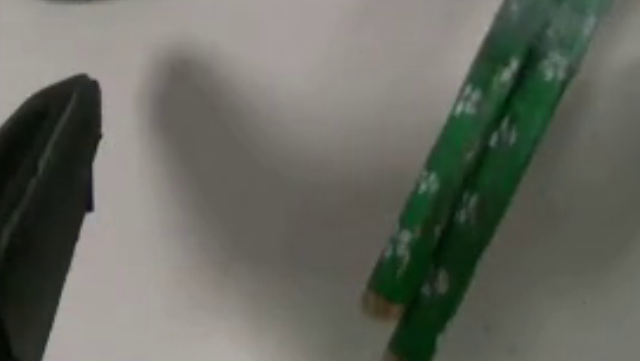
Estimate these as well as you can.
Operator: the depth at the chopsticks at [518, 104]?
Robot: 125mm.
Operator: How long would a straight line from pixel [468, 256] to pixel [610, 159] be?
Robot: 42mm.
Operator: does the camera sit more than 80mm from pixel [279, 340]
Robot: Yes.
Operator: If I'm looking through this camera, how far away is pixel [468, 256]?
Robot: 130mm.
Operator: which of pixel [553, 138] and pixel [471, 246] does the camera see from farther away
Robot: Pixel [553, 138].
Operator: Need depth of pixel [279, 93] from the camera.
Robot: 161mm.
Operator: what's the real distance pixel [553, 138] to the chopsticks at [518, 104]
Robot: 31mm.
